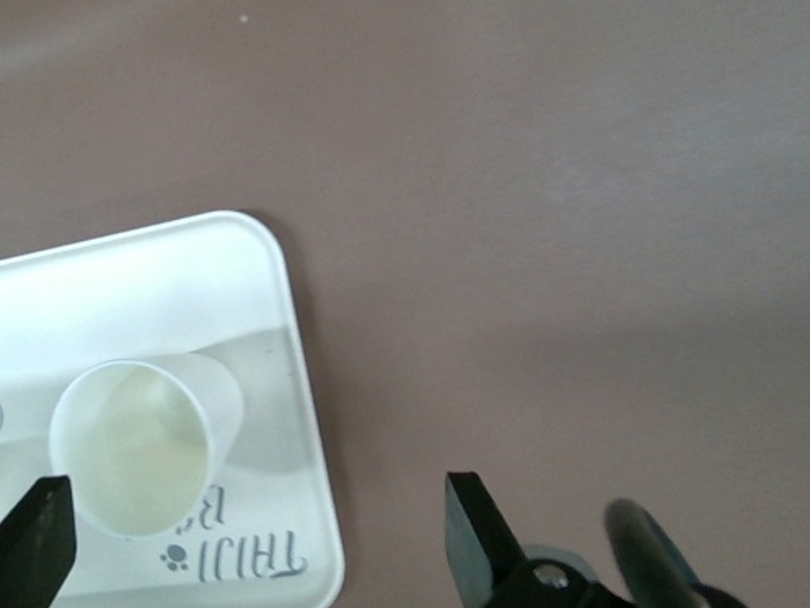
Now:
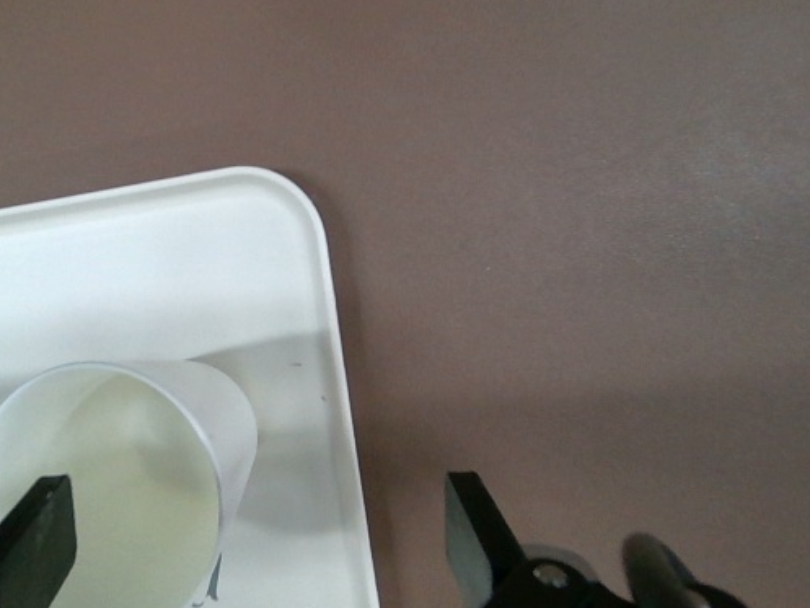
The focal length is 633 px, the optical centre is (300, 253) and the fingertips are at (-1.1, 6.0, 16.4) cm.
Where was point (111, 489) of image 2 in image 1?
[141, 447]
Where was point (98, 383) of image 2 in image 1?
[128, 373]
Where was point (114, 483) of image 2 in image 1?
[143, 443]
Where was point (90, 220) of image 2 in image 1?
[112, 255]
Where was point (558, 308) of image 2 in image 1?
[454, 300]
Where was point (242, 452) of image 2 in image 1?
[230, 416]
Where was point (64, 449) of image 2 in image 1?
[107, 420]
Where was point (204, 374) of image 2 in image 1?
[202, 362]
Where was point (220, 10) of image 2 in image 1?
[199, 91]
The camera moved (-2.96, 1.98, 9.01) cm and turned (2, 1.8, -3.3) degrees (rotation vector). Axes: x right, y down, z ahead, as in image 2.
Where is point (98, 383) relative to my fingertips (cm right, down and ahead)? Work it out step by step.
Match in image 1: (128, 373)
Lens distortion: small
Without the rotation = (128, 373) rotated by (-2, -1.8, 3.3) degrees = (98, 386)
Shift in y = 386 - 383 = 3 px, too small to triangulate
Estimated depth ≈ 21.7 cm
Right of the camera = (x - centre x) × depth / focal length = (98 - 300) × 21.7 / 633 = -6.9 cm
Down from the camera = (y - centre y) × depth / focal length = (383 - 253) × 21.7 / 633 = 4.5 cm
Offset = (right, down, depth) - fingertips = (-6.9, 4.5, 21.7) - (-1.1, 6.0, 16.4) = (-5.8, -1.5, 5.3) cm
If I closed now, would that point be between the fingertips? no
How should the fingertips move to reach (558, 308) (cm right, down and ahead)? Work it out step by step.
Match in image 1: (454, 300)
Lens distortion: small
Without the rotation = (454, 300) rotated by (-2, -1.8, 3.3) degrees = (430, 330)
Shift in x = 430 - 558 = -128 px
Pixels from centre = 430 - 300 = 130 px
Depth = (focal length × move right - pixels from centre × move ahead) / shift = (633 × (-2.96) - 130 × 9.01) / (-128) = (-1873.68 - 1171.3) / (-128) = -3044.98 / (-128) = 23.8 cm
Right of the camera = (x - centre x) × depth / focal length = (558 - 300) × 23.8 / 633 = 9.7 cm
Down from the camera = (y - centre y) × depth / focal length = (308 - 253) × 23.8 / 633 = 2.1 cm
Offset = (right, down, depth) - fingertips = (9.7, 2.1, 23.8) - (-1.1, 6.0, 16.4) = (10.8, -3.9, 7.4) cm
If I closed now, would that point be between the fingertips? no
